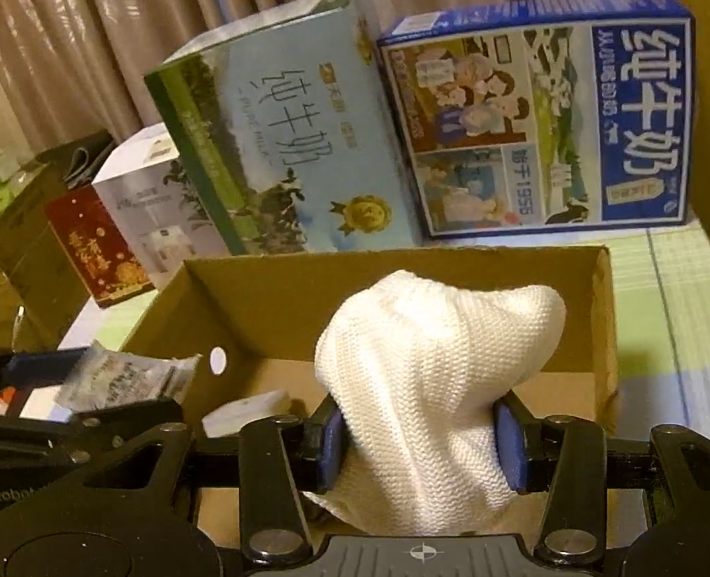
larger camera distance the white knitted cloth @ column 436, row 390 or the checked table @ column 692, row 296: The checked table.
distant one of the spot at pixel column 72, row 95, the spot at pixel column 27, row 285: The spot at pixel column 72, row 95.
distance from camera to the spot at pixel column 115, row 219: 0.54 metres.
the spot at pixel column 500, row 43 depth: 0.38 metres.
